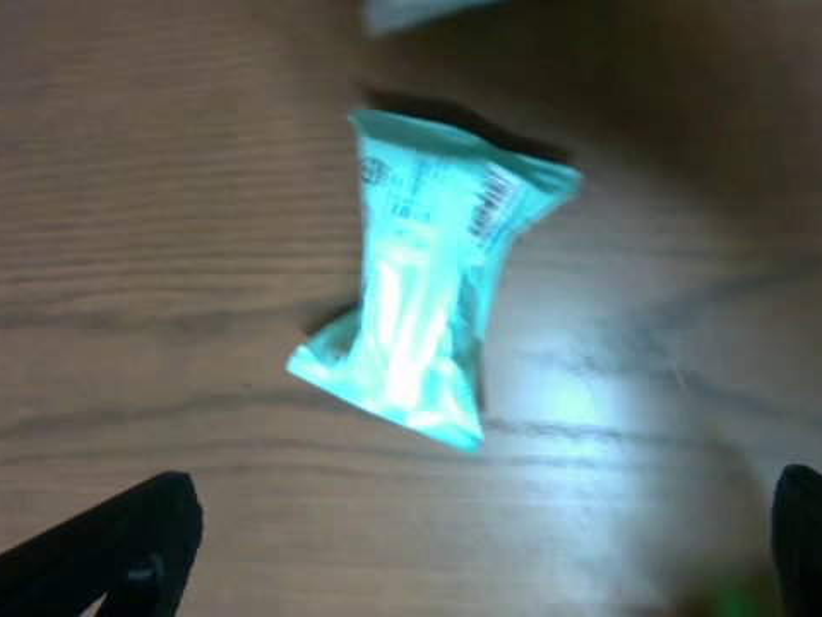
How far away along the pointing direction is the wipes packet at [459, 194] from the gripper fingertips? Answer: About 126 millimetres
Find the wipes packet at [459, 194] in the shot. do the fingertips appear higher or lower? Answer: Lower
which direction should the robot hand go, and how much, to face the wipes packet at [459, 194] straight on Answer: 0 millimetres right, 22 millimetres up
